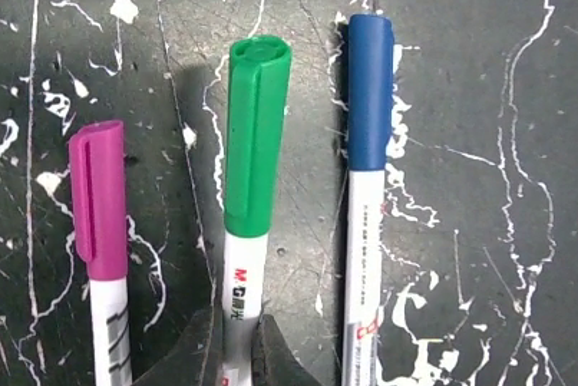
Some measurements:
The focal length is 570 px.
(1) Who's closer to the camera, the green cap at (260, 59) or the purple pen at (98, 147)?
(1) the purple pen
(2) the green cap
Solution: (2) the green cap
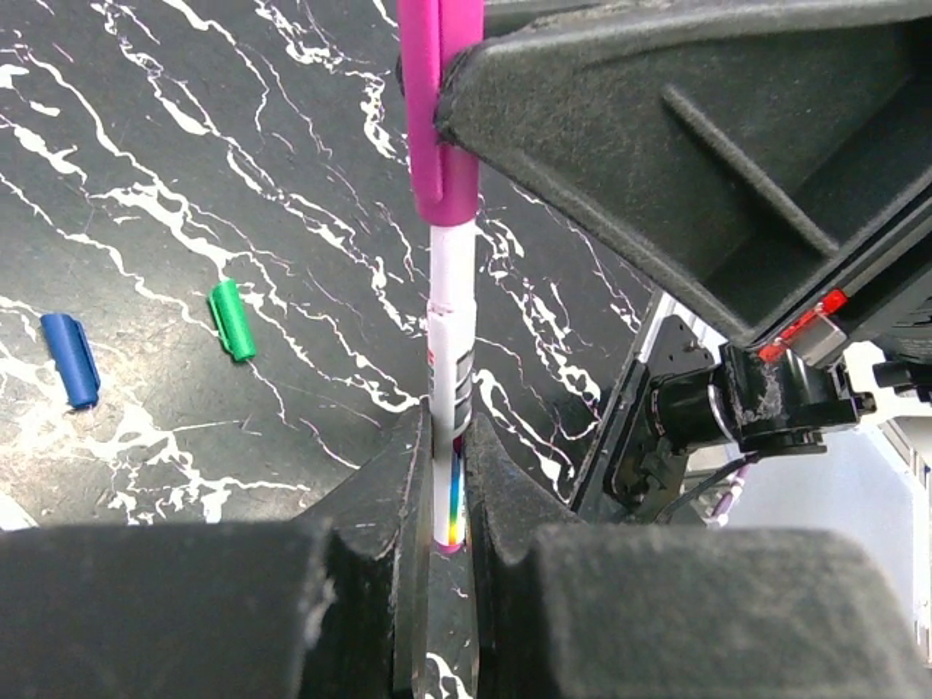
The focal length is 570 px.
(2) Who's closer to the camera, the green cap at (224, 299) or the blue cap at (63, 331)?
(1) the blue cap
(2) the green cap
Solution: (1) the blue cap
